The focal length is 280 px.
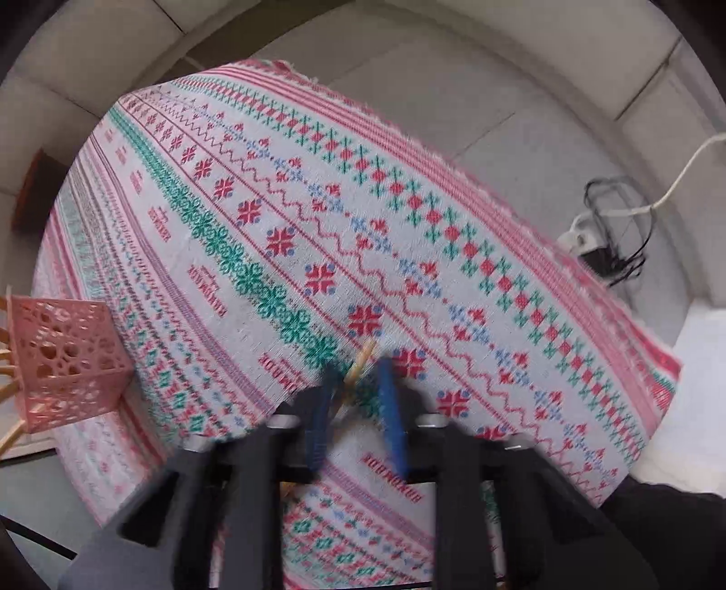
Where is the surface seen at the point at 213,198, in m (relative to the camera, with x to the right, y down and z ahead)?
(-0.089, -0.062, 0.146)

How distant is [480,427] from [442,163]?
133 millimetres

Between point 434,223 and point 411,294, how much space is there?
35 millimetres

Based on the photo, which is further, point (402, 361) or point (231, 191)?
point (231, 191)

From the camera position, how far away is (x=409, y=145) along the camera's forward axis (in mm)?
129

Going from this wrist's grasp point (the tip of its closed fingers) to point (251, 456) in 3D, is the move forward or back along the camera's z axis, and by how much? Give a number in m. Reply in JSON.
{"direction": "back", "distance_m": 0.065}

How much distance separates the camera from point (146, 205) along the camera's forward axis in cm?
15.9

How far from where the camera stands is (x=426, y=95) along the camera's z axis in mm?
396

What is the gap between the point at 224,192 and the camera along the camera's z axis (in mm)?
145

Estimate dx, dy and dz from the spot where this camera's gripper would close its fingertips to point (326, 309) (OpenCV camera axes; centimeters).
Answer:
(-1.6, -3.2, 0.1)

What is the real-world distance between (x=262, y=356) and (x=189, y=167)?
0.141 meters

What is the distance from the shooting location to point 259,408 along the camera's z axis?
133 millimetres

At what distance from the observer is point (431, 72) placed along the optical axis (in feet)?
1.305

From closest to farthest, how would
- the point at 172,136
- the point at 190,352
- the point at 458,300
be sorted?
1. the point at 458,300
2. the point at 190,352
3. the point at 172,136

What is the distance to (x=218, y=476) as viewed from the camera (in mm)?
65

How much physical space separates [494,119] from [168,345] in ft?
1.802

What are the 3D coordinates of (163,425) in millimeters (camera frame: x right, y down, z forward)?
(-135, 86, 144)

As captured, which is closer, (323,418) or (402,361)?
(323,418)

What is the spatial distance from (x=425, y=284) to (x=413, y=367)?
0.038m

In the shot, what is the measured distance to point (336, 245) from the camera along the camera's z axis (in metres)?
0.131

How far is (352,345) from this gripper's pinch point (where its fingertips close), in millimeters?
16

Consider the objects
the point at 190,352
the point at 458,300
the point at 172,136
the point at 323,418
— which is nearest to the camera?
the point at 323,418

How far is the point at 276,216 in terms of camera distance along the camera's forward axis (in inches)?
5.40

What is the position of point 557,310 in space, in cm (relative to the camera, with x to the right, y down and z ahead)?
(9.6, 0.5, 11.0)

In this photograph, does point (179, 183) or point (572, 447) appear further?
point (179, 183)

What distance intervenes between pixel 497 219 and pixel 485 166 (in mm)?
334

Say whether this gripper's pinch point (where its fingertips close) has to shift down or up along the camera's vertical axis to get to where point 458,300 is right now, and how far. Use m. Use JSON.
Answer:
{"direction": "up", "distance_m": 0.037}
